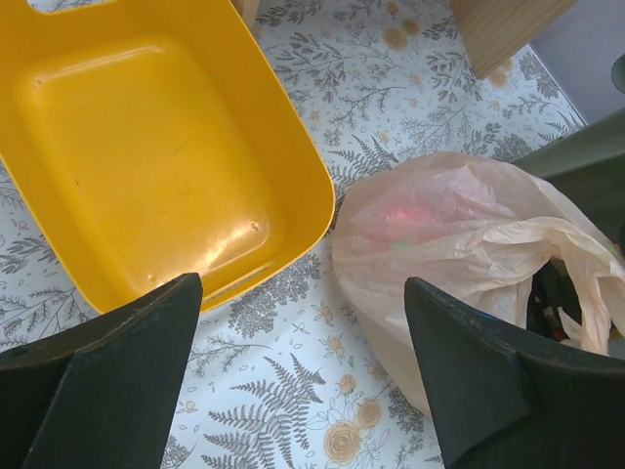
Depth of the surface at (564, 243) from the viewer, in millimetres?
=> 274 millimetres.
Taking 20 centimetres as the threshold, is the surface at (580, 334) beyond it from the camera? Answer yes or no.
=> Yes
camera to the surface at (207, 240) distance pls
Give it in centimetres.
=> Maybe 39.1 centimetres.
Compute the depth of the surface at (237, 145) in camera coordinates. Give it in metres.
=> Its depth is about 0.422 metres.
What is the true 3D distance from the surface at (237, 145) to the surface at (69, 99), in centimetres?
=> Straight line: 17.2 centimetres.
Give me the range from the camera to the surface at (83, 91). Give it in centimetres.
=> Looks like 38.6 centimetres.
